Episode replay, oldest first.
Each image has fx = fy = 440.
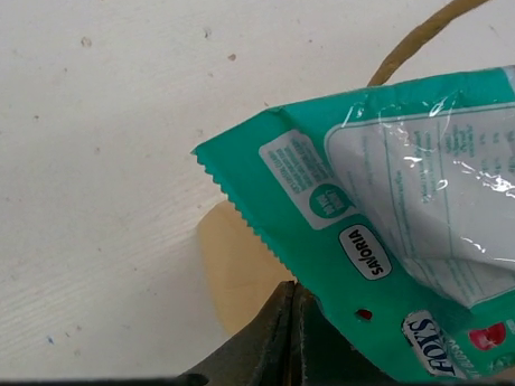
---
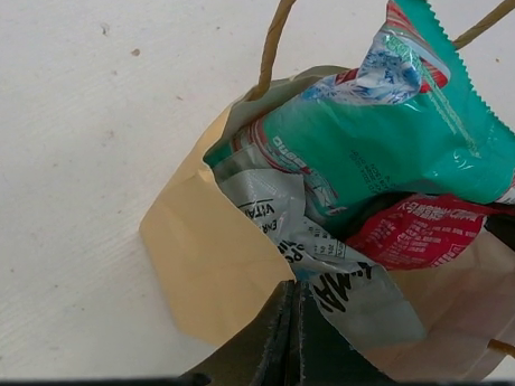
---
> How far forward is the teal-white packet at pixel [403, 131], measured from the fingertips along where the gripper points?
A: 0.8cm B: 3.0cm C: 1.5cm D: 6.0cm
B
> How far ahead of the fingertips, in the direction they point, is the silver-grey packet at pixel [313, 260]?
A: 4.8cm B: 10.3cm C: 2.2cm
C
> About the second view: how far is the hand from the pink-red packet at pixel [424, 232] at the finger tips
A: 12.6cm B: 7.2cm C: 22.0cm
B
